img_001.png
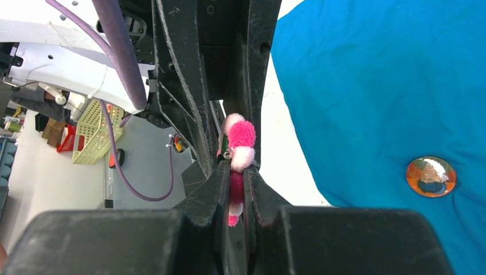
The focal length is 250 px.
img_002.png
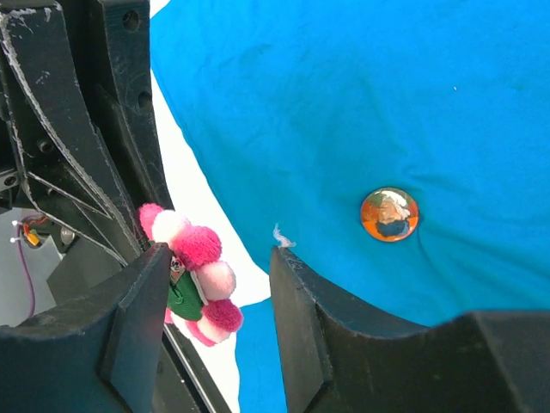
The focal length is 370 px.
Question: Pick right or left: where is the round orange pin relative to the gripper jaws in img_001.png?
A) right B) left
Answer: A

